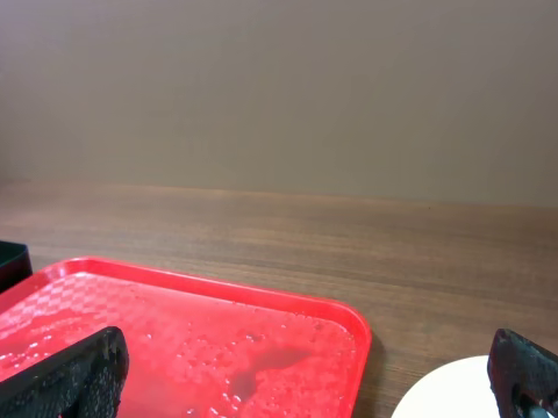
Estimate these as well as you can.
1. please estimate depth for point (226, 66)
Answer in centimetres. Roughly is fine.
It's about 62 cm away.
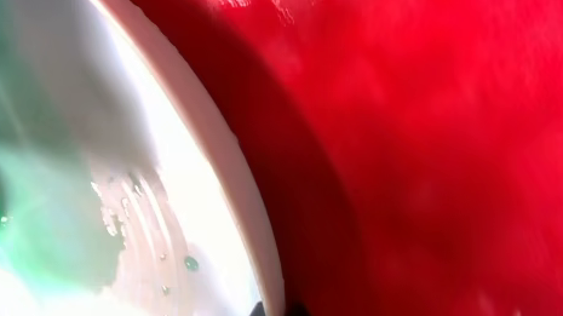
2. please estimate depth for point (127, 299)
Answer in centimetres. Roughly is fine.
It's about 12 cm away.
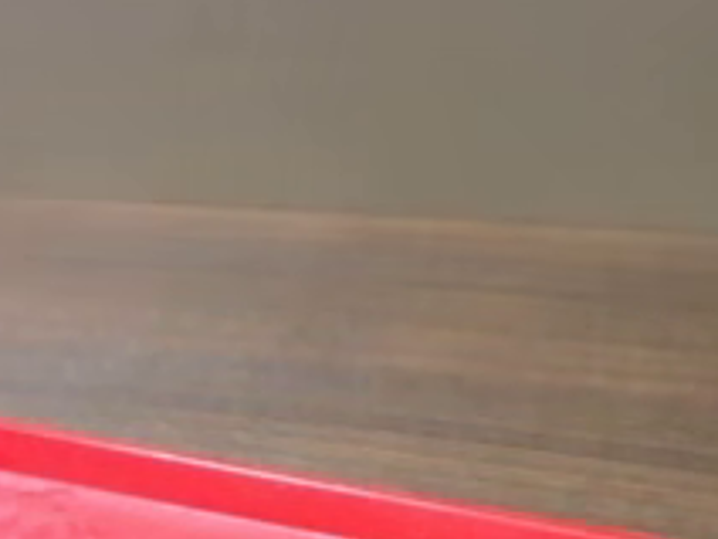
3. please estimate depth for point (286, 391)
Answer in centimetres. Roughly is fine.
It's about 52 cm away.
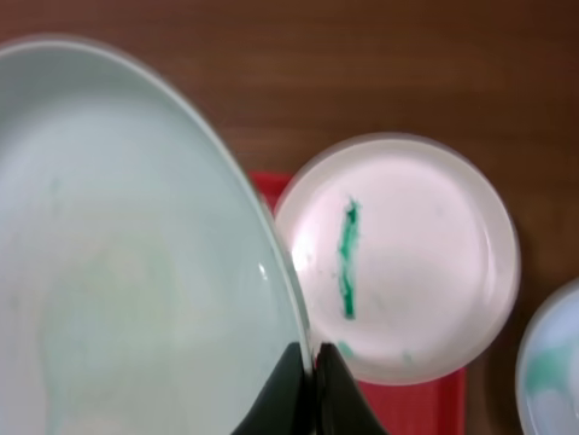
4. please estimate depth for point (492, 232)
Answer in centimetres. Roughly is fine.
It's about 29 cm away.
